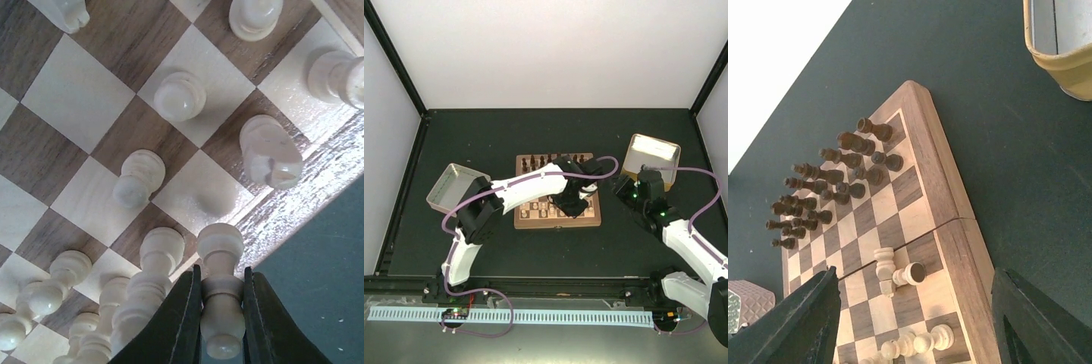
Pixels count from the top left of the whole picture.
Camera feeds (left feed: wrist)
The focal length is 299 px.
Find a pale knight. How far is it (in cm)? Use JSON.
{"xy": [270, 151], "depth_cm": 8.0}
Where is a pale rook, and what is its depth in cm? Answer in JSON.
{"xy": [354, 76], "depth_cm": 7.5}
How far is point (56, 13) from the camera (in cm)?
8.5
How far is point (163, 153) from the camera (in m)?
0.114
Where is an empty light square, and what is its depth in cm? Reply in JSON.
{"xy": [206, 201], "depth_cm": 12.2}
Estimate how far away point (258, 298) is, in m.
0.071
